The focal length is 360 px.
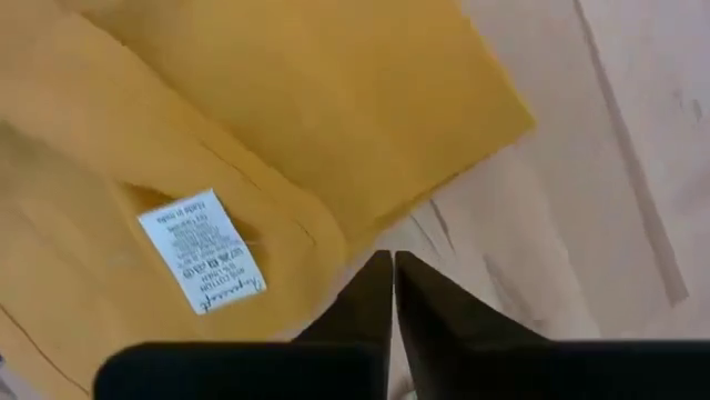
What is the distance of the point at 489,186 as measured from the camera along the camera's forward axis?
0.15 meters

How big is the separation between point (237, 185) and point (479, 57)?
105 mm

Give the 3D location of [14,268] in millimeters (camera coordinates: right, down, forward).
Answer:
(-133, 27, 138)

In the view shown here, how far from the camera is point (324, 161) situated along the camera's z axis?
5.51 inches

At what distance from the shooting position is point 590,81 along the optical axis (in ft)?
0.47

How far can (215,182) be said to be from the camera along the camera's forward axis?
136mm

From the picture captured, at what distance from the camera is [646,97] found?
0.15 m

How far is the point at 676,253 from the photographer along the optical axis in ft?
0.51

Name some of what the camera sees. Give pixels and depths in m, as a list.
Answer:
- white label (202, 250): 0.139 m

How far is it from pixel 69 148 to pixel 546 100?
18.2 centimetres

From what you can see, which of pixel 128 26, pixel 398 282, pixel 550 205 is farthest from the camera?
pixel 550 205

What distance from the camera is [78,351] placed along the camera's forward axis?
0.14 m

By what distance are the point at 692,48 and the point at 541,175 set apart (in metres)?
0.08

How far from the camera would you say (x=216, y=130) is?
0.14m

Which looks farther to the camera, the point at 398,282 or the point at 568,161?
the point at 568,161

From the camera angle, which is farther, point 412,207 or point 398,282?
point 412,207

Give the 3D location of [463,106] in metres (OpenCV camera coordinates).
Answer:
(0.042, -0.037, 0.140)

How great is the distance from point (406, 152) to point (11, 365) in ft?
0.59
